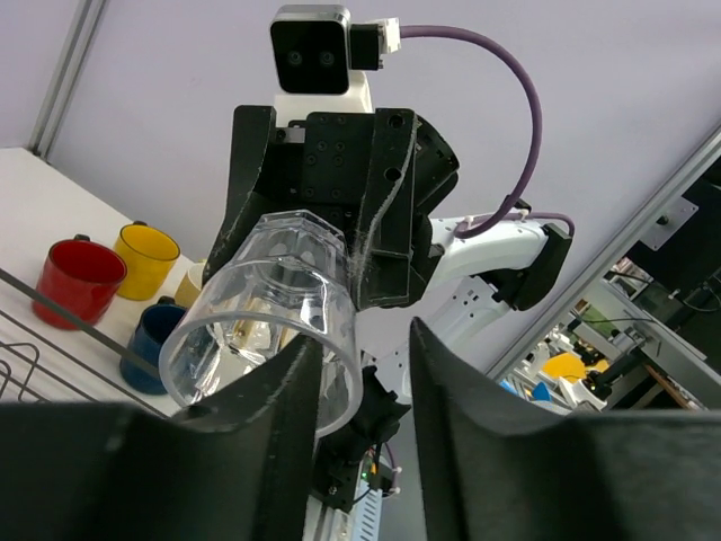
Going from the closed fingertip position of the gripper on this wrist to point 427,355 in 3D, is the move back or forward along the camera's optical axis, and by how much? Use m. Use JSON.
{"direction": "back", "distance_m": 0.041}

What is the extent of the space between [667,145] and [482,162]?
12.28 inches

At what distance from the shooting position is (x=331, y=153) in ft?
0.791

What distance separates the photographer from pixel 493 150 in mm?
781

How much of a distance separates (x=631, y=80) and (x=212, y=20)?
721 mm

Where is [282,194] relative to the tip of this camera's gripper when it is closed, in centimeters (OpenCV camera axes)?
(-4.6, -6.2, 9.9)

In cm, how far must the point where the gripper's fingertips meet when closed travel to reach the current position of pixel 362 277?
2.7

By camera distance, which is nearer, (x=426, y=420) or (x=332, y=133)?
(x=426, y=420)

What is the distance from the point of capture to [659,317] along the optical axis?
3.136ft

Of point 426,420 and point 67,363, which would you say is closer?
point 426,420

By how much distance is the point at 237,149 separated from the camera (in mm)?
226

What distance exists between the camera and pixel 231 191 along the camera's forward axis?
0.687 feet

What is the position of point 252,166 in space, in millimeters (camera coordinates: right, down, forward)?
(-57, -53, 221)

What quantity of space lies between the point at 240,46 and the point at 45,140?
0.437 metres

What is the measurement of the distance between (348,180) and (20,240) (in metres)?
0.621

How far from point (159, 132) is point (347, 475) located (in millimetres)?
704

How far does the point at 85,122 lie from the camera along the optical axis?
2.797 feet

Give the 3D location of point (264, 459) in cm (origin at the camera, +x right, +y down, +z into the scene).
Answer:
(-1.5, 2.8, 6.5)

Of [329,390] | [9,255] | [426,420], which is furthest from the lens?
[9,255]

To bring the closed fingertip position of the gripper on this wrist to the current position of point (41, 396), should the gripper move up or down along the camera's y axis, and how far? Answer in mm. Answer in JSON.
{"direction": "down", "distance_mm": 113}

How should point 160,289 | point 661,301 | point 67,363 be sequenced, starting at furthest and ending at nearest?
point 661,301, point 160,289, point 67,363

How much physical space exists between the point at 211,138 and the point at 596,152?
2.303ft

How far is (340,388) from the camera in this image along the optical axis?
148 millimetres

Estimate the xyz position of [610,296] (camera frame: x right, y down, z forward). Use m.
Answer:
(0.553, 0.056, 0.997)

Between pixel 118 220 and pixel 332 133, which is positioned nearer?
pixel 332 133

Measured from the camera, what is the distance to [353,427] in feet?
2.024

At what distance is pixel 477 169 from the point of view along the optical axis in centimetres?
79.5
